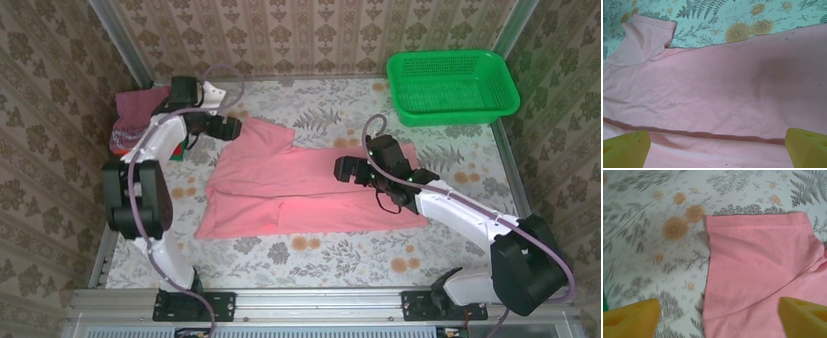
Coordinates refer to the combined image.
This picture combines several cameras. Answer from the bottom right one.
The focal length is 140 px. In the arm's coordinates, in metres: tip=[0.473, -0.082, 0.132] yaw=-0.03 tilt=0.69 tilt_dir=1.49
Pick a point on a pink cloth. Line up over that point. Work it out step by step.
Pink cloth: pixel (760, 275)
Going straight down, the gripper lands at: (715, 295)
Offset right in the image ≈ 0.069 m
Offset up in the image ≈ 0.028 m
Image right, in the arm's axes = (cos(yaw), sin(yaw)) = (cos(-0.03), sin(-0.03)) = (1.000, -0.030)
Image up, in the arm's axes = (-sin(yaw), cos(yaw)) = (0.030, 1.000)
Move = offset right · image right + offset up · image up = 0.069 · (1.000, -0.030) + 0.028 · (0.030, 1.000) = (0.070, 0.026) m
Goal = tip + move = (0.473, -0.082) + (0.070, 0.026) = (0.543, -0.056) m
Length of the move = √(0.070² + 0.026²) = 0.075 m
Lined up before moving (within 0.02 m)? 0.075 ≥ 0.02, so no
